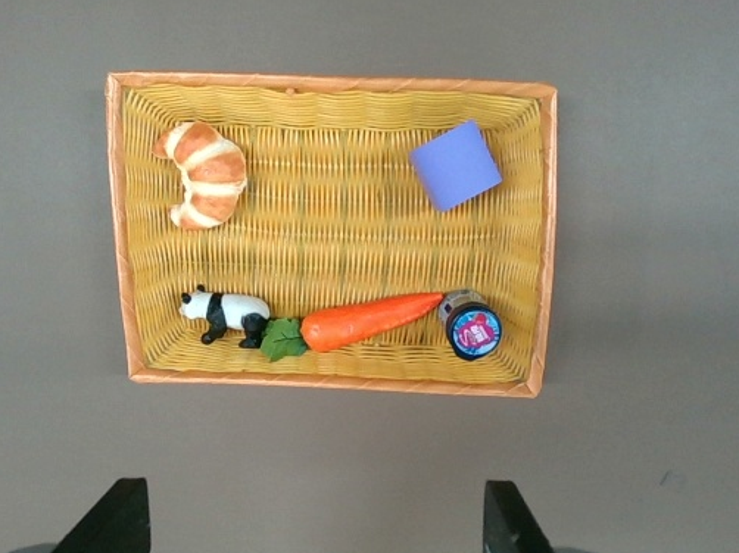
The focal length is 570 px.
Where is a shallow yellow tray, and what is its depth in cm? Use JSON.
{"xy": [336, 225], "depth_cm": 57.2}
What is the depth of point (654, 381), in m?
0.597
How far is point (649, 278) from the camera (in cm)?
57.7
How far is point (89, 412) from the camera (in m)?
0.621
